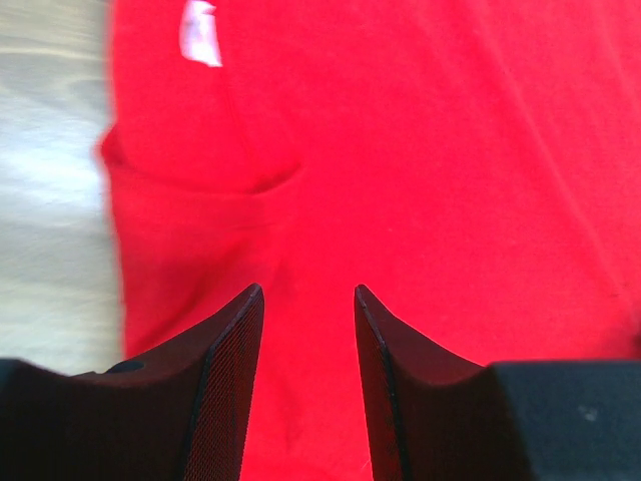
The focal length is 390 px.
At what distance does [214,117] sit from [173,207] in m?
0.051

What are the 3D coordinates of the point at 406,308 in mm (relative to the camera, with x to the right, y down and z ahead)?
(52, 40, 248)

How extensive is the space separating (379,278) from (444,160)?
0.086 metres

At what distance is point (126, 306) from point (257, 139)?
0.351 feet

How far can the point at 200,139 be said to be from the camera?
20.0 cm

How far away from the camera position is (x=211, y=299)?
199 millimetres

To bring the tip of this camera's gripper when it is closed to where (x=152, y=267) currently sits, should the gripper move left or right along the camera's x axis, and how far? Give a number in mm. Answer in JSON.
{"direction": "left", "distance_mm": 78}

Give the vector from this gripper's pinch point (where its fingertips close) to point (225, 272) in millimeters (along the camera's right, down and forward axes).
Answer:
(-44, -5, 53)

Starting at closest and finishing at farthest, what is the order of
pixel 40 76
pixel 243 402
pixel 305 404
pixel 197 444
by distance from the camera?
pixel 197 444
pixel 243 402
pixel 40 76
pixel 305 404

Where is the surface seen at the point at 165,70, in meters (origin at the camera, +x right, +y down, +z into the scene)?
(-0.078, -0.086, 0.192)

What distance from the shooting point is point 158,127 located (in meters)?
0.193

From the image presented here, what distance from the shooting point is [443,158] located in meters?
0.248

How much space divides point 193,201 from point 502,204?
0.659ft

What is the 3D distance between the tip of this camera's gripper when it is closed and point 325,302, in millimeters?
80

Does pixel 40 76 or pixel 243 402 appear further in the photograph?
pixel 40 76

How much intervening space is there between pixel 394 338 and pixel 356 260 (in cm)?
14.0

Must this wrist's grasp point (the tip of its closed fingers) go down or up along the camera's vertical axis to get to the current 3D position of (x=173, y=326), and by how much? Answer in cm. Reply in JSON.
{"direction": "down", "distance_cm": 2.1}

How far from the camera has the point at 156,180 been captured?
192mm

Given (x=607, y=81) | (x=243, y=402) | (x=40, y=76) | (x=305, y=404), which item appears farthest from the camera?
(x=607, y=81)

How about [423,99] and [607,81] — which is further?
[607,81]

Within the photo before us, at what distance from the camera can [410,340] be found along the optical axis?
92mm

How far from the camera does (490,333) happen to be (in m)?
0.275

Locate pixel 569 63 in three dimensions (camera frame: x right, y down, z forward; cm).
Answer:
(18.1, -13.4, 28.5)

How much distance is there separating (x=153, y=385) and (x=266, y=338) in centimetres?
16.1

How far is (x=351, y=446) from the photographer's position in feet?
0.798

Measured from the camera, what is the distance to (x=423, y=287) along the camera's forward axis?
9.86 inches
